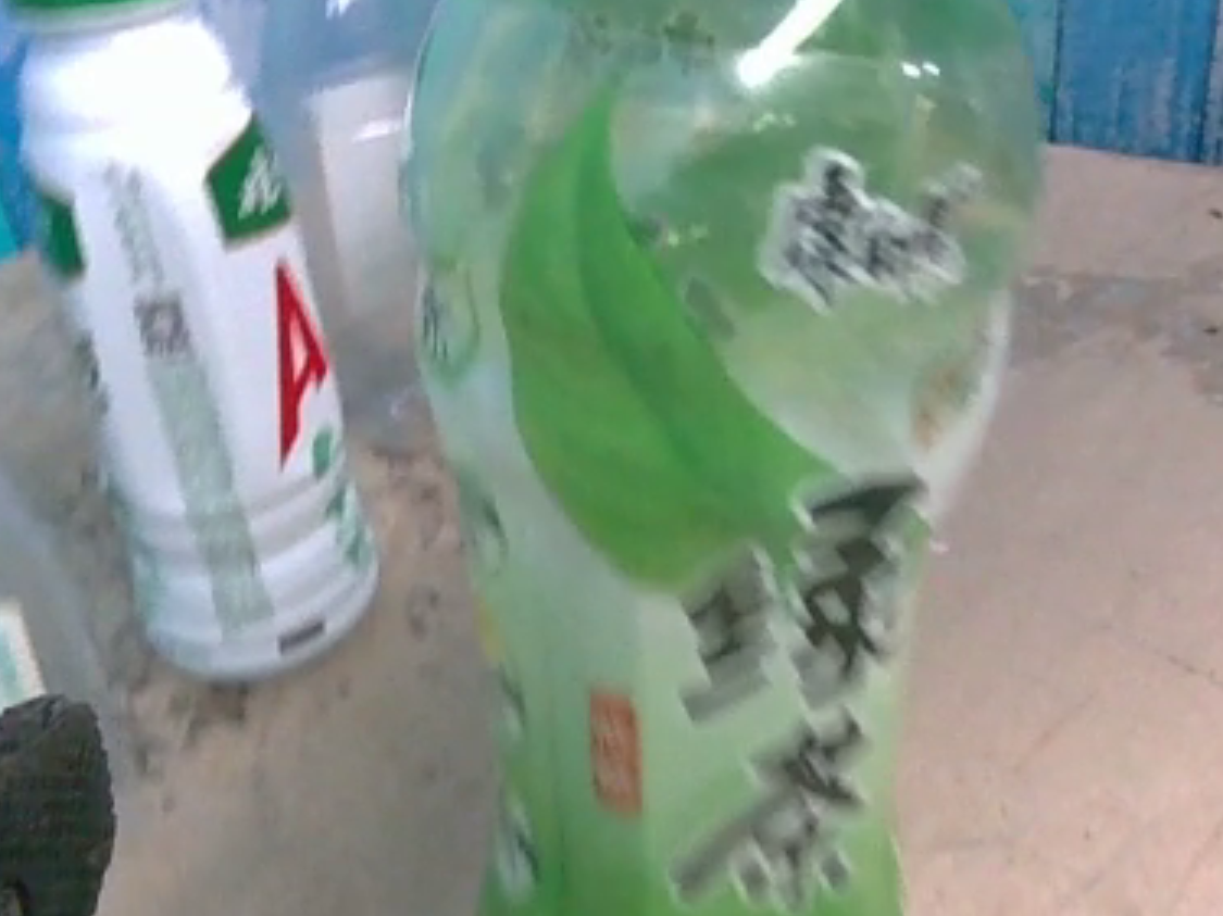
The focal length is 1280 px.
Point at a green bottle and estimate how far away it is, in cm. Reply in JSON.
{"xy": [719, 513], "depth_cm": 12.1}
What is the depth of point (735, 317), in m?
0.112
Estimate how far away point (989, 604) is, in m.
0.363
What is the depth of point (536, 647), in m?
0.141
